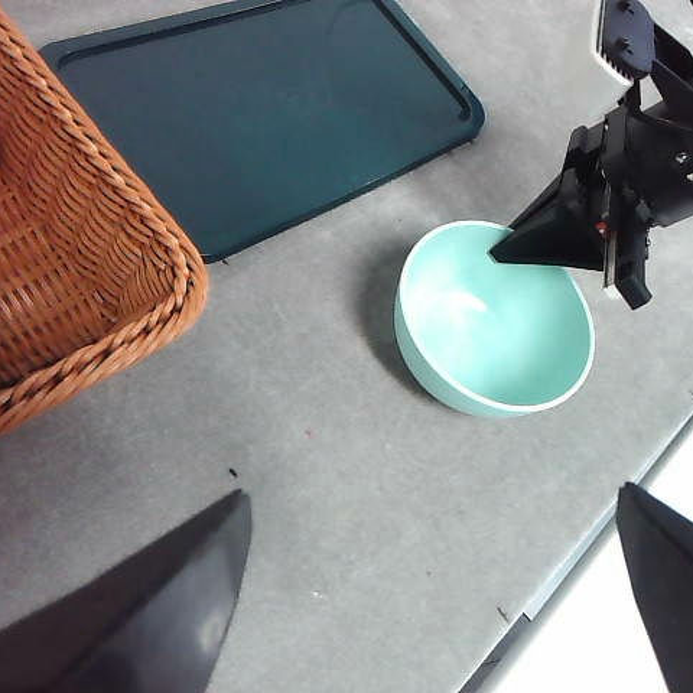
Tell me whether the brown woven wicker basket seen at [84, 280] is left or right of the end effector.
1: left
2: right
1
distance left right from fingers to the dark tray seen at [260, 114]?
1: right by 11 centimetres
2: left by 11 centimetres
2
What's the forward offset of the dark tray from the fingertips along the tool axis?
1: 34 centimetres
2: 57 centimetres
1
how far up or down should you move the gripper, in its own frame, to line up on the dark tray?
1: down by 6 centimetres
2: up by 6 centimetres
2
